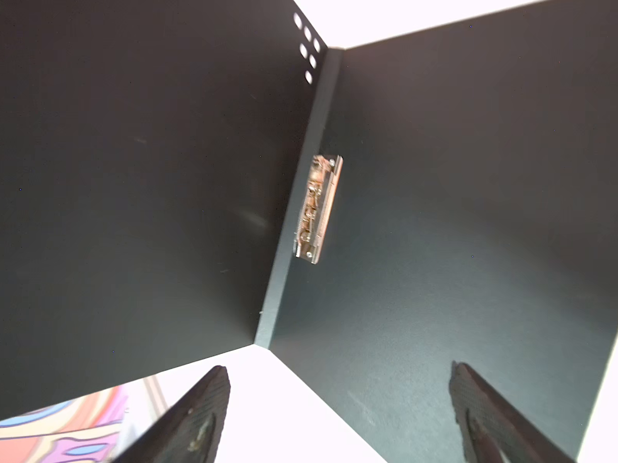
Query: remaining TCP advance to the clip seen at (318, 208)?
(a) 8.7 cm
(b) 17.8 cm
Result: (b)
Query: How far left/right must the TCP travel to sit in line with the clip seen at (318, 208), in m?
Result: Left by 0.015 m
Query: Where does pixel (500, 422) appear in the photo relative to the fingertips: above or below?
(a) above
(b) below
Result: (b)
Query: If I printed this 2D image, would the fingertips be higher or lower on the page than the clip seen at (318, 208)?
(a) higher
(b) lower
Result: (b)
